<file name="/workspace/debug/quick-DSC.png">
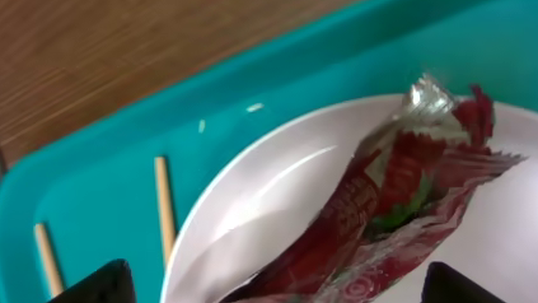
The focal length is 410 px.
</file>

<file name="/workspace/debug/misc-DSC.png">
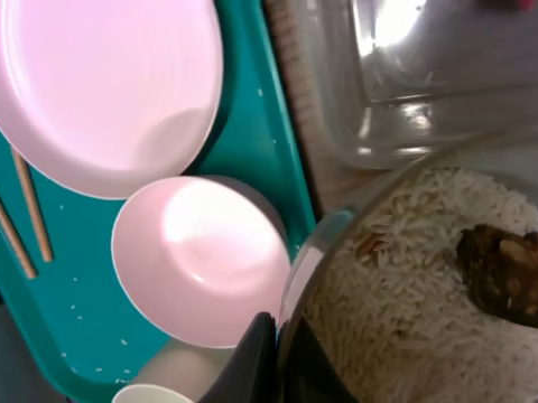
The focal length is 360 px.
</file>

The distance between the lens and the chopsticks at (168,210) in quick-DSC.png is 18.4 centimetres.
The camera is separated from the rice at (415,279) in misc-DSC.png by 13.2 centimetres.
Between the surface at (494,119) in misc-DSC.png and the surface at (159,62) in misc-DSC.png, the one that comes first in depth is the surface at (494,119) in misc-DSC.png.
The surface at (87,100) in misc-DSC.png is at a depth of 25.5 centimetres.
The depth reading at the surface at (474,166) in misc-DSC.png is 11.7 centimetres.
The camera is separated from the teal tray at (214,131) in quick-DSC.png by 17.5 centimetres.
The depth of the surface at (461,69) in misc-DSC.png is 19.1 centimetres.
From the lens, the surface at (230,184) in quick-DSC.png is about 15.3 centimetres away.
